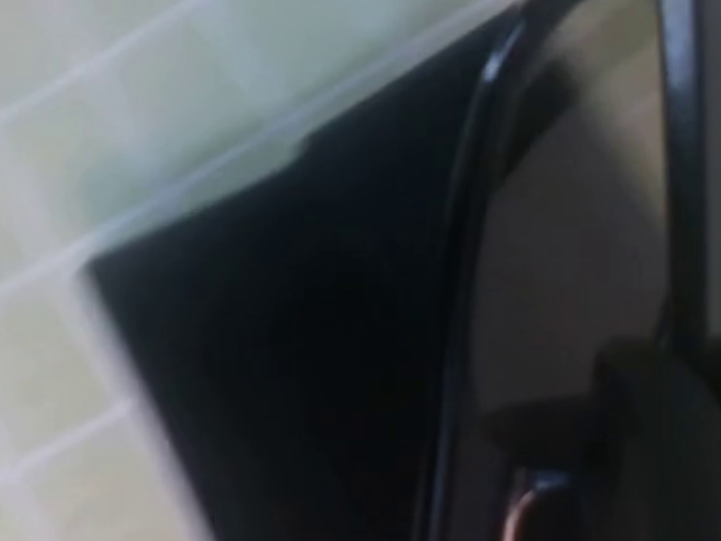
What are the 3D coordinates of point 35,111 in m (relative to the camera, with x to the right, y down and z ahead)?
(-0.095, -0.047, 0.329)

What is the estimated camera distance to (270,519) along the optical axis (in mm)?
262

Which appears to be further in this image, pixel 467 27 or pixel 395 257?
pixel 467 27

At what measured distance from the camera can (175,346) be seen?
27.2cm

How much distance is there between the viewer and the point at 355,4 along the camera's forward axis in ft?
1.048

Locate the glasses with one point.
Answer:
(668, 65)

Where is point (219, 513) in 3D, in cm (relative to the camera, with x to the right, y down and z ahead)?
(-3.2, 5.6, 26.4)

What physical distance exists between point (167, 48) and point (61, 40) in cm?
3.4

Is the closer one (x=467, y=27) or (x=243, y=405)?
(x=243, y=405)

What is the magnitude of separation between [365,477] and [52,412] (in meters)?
0.100

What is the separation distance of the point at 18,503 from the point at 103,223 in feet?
0.261

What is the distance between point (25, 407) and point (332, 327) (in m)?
0.101

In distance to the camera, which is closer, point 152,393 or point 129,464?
point 152,393

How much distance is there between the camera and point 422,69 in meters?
0.310

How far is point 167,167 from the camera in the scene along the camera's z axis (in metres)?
0.319

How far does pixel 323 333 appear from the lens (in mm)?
266

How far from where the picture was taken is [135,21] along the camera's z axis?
32.9cm

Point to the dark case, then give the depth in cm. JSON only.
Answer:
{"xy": [295, 388], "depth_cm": 26.5}

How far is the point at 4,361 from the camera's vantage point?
0.316 meters
